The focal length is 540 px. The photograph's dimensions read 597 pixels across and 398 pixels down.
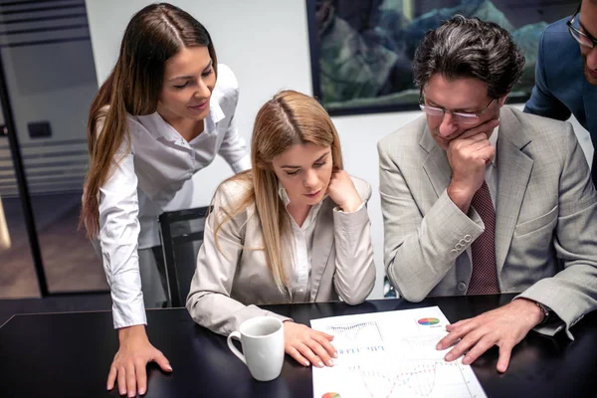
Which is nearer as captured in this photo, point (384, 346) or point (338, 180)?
point (384, 346)

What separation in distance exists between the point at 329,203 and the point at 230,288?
365mm

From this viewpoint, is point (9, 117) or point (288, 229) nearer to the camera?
point (288, 229)

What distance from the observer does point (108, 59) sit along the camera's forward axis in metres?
2.84

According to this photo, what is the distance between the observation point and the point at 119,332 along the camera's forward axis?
4.21 feet

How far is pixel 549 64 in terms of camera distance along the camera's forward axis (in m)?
1.64

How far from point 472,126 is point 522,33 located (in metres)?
1.54

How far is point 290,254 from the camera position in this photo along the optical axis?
1.50 meters

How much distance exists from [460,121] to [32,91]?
9.62 ft

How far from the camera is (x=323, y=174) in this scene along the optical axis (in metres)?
1.41

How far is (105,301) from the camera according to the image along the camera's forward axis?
3312 mm

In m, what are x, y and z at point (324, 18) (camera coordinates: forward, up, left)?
(2.68, 0.90, -0.13)

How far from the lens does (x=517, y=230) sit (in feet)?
4.64

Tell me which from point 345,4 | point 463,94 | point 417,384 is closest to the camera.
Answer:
point 417,384

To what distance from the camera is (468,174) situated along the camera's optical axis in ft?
4.38

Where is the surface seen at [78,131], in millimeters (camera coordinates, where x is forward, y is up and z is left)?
(3443, 432, 1416)

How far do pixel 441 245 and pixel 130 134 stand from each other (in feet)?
3.03

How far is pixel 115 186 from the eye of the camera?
4.79 ft

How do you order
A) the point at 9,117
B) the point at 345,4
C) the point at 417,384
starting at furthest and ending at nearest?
the point at 9,117
the point at 345,4
the point at 417,384

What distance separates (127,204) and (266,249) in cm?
40

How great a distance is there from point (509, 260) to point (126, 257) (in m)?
1.01

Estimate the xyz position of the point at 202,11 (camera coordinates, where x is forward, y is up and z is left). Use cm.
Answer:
(275, 96, 49)

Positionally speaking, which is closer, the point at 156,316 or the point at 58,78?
the point at 156,316
